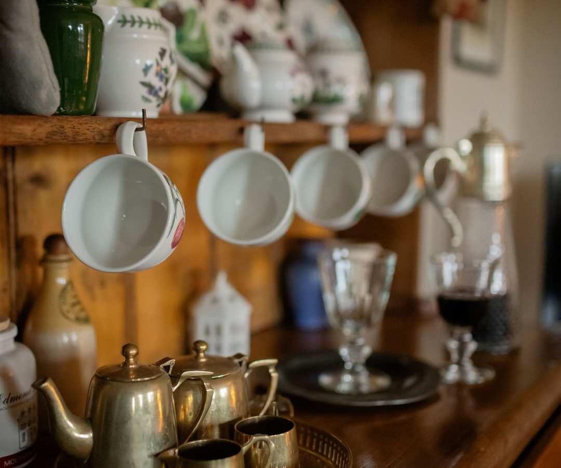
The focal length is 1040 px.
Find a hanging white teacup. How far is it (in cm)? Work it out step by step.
Pixel: (123, 209)
Edge pixels: (114, 272), (134, 122)
Span in pixels = √((134 - 114)² + (272 - 122)²) = 151 px
Physical span ≈ 12.7 cm
Depth = focal length · physical span / span in pixels = 1040 · 12.7 / 151 = 87.5 cm
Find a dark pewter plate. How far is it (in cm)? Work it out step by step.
Pixel: (393, 365)
Edge pixels: (279, 375), (439, 382)
Span in pixels = √((439 - 279)² + (382 - 375)²) = 160 px
Physical span ≈ 17.7 cm
Depth = focal length · physical span / span in pixels = 1040 · 17.7 / 160 = 115.0 cm
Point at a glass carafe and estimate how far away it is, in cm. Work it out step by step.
Pixel: (484, 225)
Edge pixels: (481, 118), (503, 352)
Span in pixels = √((503 - 481)² + (352 - 118)²) = 235 px
Physical span ≈ 29.6 cm
Depth = focal length · physical span / span in pixels = 1040 · 29.6 / 235 = 131.0 cm
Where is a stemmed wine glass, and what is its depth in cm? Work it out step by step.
Pixel: (355, 309)
Edge pixels: (352, 393), (357, 243)
Span in pixels = √((357 - 352)² + (393 - 243)²) = 150 px
Physical span ≈ 16.5 cm
Depth = focal length · physical span / span in pixels = 1040 · 16.5 / 150 = 114.4 cm
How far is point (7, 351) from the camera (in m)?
0.897
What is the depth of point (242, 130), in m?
1.045
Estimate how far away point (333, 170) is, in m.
1.198
